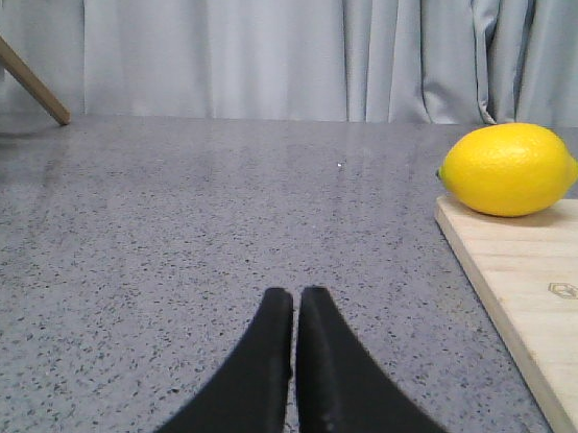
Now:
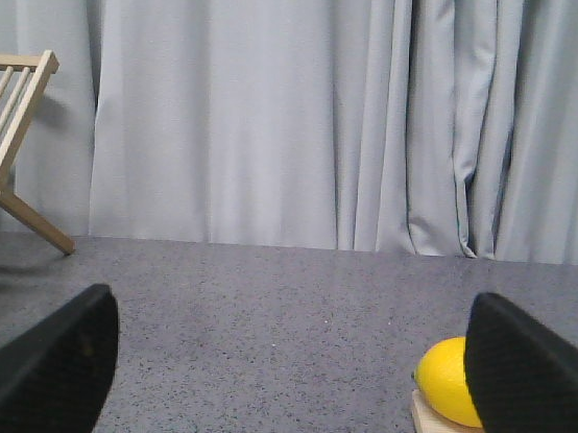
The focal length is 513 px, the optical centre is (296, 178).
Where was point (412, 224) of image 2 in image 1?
[427, 92]
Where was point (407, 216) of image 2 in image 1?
[422, 83]
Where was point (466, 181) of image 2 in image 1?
[487, 33]
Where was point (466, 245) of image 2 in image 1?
[486, 110]
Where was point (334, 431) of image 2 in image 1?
[353, 233]
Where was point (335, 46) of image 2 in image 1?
out of view
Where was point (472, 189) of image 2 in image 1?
[492, 46]
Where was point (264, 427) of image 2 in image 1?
[277, 231]
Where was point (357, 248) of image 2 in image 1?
[369, 119]
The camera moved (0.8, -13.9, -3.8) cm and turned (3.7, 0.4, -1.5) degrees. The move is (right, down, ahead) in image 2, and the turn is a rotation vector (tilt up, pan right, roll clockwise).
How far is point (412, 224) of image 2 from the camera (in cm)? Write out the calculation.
Match in image 1: (427, 92)
Lens distortion: small
Corrected for the turn = (427, 92) rotated by (-3.7, -0.4, 1.5) degrees = (424, 129)
Shift in y = 129 - 224 = -95 px
Pixels from centre = 129 - 178 = -49 px
Depth = (focal length * move down - pixels from centre * move ahead) / shift = (513 * (-13.9) - (-49) * (-3.8)) / (-95) = (-7130.7 - 186.2) / (-95) = -7316.9 / (-95) = 77.0 cm
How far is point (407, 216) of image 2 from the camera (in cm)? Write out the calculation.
Match in image 1: (422, 83)
Lens distortion: small
Corrected for the turn = (422, 83) rotated by (-3.7, -0.4, 1.5) degrees = (419, 120)
Shift in y = 120 - 216 = -96 px
Pixels from centre = 120 - 178 = -58 px
Depth = (focal length * move down - pixels from centre * move ahead) / shift = (513 * (-13.9) - (-58) * (-3.8)) / (-96) = (-7130.7 - 220.4) / (-96) = -7351.1 / (-96) = 76.6 cm
